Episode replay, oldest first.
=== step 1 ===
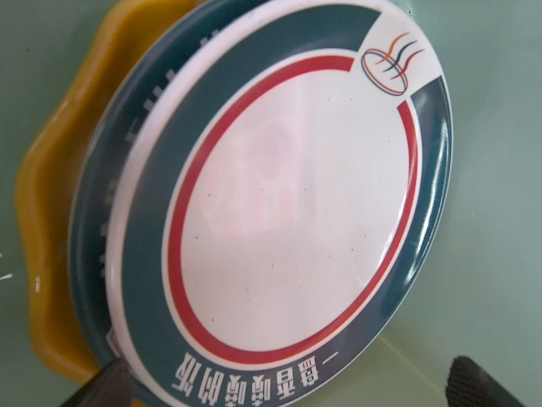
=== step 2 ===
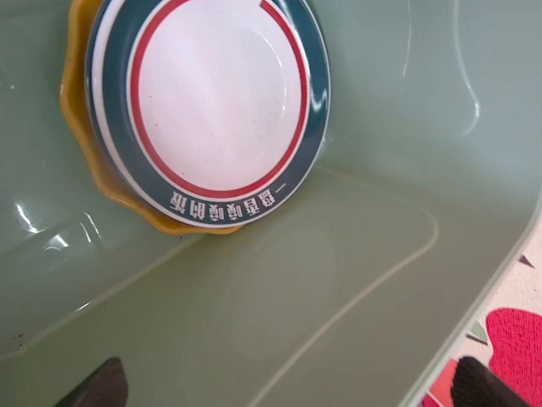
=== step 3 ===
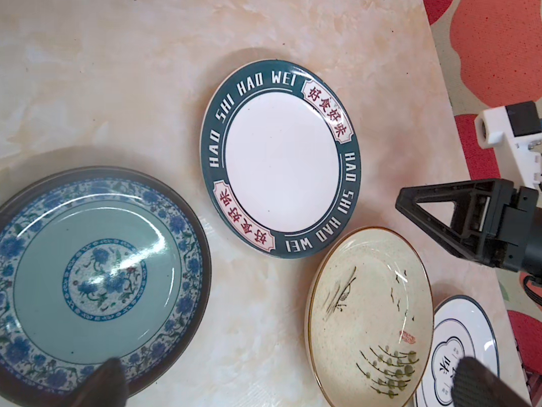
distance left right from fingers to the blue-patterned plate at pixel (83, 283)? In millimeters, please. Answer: 144 to the left
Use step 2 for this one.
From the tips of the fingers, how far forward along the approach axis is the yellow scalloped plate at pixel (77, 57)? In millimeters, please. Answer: 140
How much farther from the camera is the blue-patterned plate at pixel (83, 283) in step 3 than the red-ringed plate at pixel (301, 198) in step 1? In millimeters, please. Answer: 94
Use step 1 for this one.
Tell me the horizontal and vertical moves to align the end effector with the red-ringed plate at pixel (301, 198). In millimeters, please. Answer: 6 to the right, then 17 up
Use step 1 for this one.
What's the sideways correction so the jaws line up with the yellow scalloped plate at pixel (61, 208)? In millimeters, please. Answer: 65 to the left
